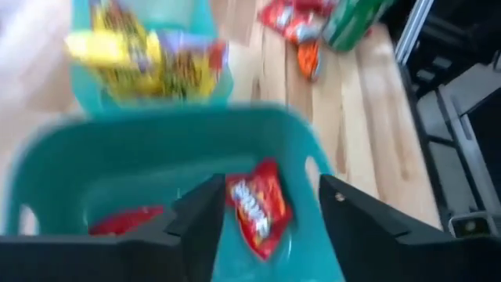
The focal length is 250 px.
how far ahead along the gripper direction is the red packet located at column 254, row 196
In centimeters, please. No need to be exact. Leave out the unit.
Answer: 11
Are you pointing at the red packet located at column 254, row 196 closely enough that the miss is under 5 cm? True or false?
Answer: False
